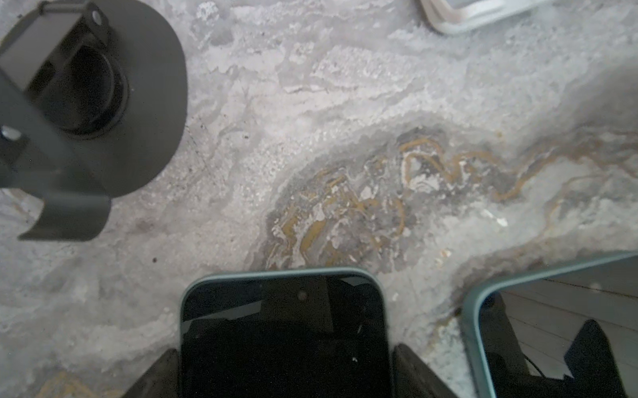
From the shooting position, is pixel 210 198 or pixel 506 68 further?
pixel 506 68

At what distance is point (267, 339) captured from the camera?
89mm

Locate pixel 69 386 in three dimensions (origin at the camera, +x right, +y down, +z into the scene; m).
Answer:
(-0.093, 0.066, 0.087)

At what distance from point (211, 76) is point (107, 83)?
40mm

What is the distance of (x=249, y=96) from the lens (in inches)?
4.30

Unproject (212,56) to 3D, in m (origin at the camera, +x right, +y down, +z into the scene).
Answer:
(-0.045, -0.056, 0.110)

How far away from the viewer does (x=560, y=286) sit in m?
0.102

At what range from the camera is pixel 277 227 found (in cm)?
10.4

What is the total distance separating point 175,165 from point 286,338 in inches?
2.94

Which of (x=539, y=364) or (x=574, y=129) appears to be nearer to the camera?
(x=539, y=364)

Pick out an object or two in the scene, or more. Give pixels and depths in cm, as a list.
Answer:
- marble table [324,127]: 11.1 cm
- dark stand [108,98]: 9.7 cm

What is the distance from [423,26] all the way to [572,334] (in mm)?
119

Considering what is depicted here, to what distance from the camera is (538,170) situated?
11.8 cm

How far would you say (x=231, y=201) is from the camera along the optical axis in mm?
103

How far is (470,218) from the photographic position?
11.3 centimetres

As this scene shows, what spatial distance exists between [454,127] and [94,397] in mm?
169

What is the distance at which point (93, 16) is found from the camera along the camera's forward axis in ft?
0.307
